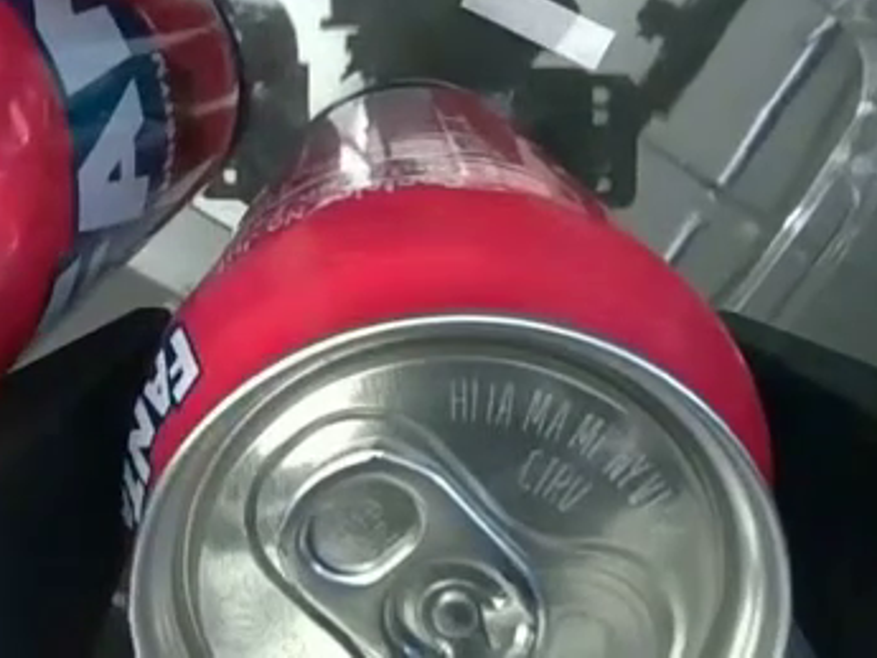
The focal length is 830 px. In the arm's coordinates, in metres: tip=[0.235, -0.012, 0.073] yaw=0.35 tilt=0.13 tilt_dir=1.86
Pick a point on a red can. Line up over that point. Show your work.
Red can: pixel (446, 410)
Going straight down, the gripper lands at: (446, 351)
Gap right in the picture ≈ -0.005 m
Gap up in the picture ≈ 0.012 m (as if seen from straight overhead; perspective puts the point's pixel below the landing spot)
Picture right, in the arm's axes = (cos(yaw), sin(yaw)) = (cos(0.35), sin(0.35)) = (0.939, 0.343)
Picture up, in the arm's axes = (-sin(yaw), cos(yaw)) = (-0.343, 0.939)
Move = gap right × picture right + gap up × picture up = -0.005 × (0.939, 0.343) + 0.012 × (-0.343, 0.939) = (-0.009, 0.010) m
New position = tip + move = (0.235, -0.012) + (-0.009, 0.010) = (0.226, -0.002) m
Distance to move = √((-0.009)² + 0.010²) = 0.013 m
Lined up before the move (within 0.02 m)? 0.013 < 0.02, so yes
